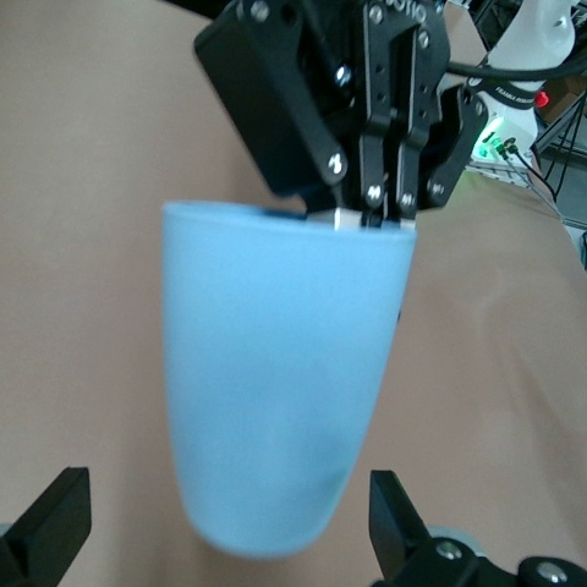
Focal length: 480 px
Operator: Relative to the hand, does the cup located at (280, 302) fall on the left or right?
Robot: right
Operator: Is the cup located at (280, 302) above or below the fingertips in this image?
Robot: above
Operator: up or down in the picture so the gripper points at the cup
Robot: up
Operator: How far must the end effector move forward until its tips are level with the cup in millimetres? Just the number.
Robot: 15
